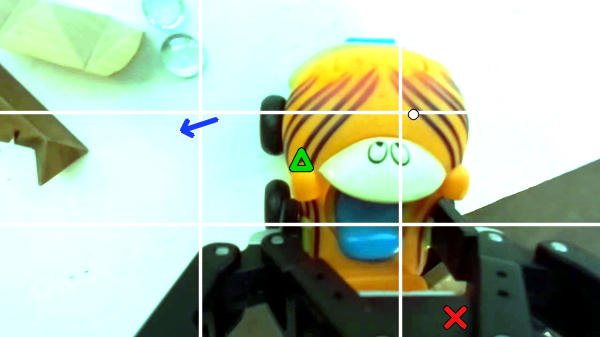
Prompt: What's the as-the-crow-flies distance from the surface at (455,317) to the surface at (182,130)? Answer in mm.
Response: 155

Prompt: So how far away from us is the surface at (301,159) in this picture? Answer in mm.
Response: 135

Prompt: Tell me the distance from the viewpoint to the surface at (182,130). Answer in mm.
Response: 187

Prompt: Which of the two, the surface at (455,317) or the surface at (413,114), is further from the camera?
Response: surface at (413,114)

